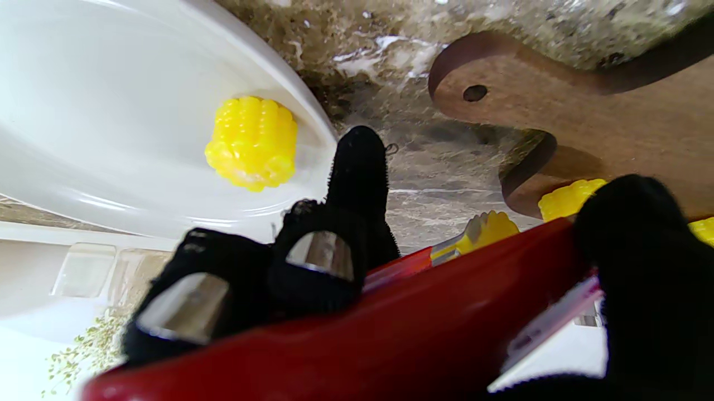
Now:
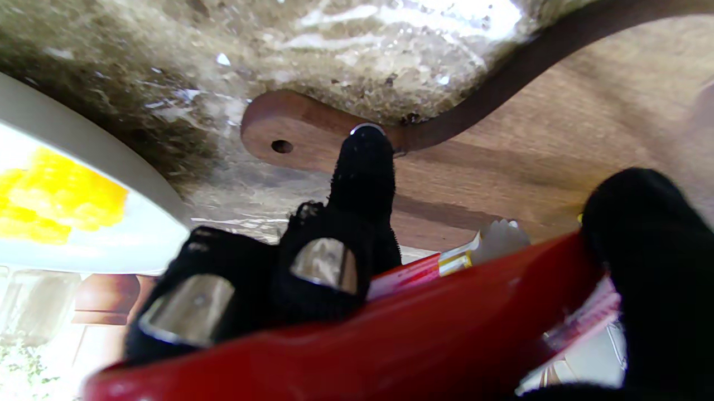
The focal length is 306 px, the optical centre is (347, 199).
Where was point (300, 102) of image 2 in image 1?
[511, 40]
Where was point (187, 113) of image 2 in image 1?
[372, 66]
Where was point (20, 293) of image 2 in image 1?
[127, 270]
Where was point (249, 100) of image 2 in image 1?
[444, 45]
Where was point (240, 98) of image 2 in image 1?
[436, 44]
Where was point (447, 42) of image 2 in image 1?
out of view
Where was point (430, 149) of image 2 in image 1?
[637, 91]
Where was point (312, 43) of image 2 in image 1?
out of view
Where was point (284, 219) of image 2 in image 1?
[407, 189]
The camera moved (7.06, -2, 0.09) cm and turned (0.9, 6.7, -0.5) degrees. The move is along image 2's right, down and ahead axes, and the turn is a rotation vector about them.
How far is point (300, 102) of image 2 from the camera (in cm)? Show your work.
In image 1: (511, 40)
Lens distortion: small
Corrected for the turn = (511, 40) rotated by (-0.9, -6.7, 0.5) degrees = (468, 55)
Parallax in x = 468 - 300 = 168 px
Pixels from centre = 468 - 347 = 121 px
Depth = (focal length · move right - pixels from centre · move ahead) / parallax = (306 · 7.06 - 121 · 0.09) / 168 = (2160.36 - 10.89) / 168 = 2149.47 / 168 = 12.8 cm
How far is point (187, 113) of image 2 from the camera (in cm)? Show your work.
In image 1: (372, 66)
Lens distortion: small
Corrected for the turn = (372, 66) rotated by (-0.9, -6.7, 0.5) degrees = (337, 72)
Parallax in x = 337 - 187 = 150 px
Pixels from centre = 337 - 347 = -10 px
Depth = (focal length · move right - pixels from centre · move ahead) / parallax = (306 · 7.06 - (-10) · 0.09) / 150 = (2160.36 - (-0.9)) / 150 = 2161.26 / 150 = 14.4 cm
